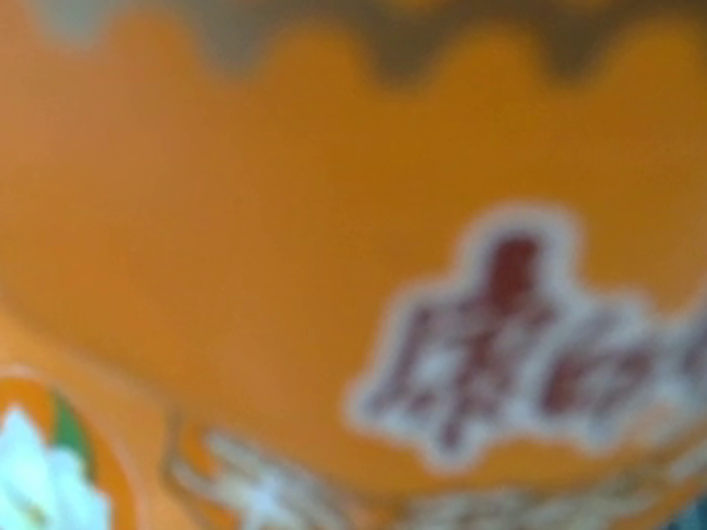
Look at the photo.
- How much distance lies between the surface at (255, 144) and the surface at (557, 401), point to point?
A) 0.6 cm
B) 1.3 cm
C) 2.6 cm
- C)
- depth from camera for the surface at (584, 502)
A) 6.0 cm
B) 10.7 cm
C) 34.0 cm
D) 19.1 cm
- A)
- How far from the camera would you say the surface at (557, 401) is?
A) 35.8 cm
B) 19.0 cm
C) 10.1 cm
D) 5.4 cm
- D)
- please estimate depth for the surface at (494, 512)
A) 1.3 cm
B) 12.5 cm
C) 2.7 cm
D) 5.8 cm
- D)
